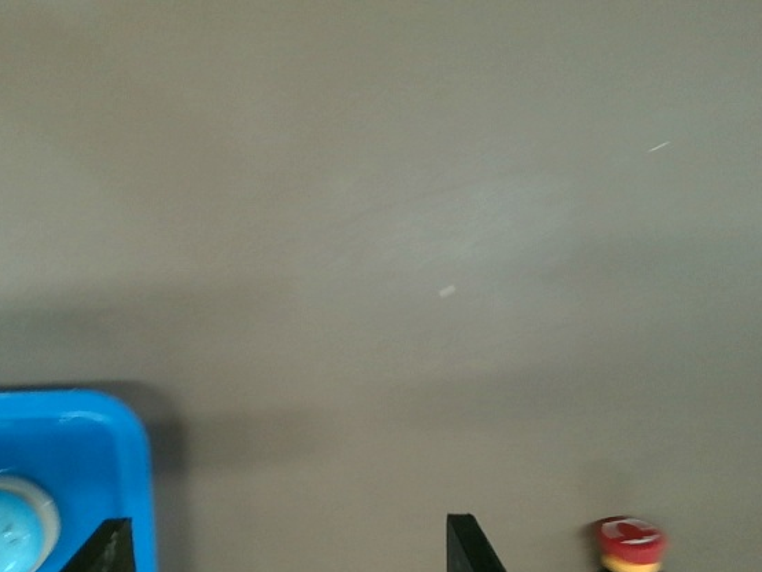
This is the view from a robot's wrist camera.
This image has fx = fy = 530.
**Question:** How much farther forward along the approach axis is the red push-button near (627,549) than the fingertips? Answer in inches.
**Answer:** 6.5

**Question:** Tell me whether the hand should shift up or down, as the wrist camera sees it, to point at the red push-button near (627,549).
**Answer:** down

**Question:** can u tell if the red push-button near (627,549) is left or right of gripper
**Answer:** right

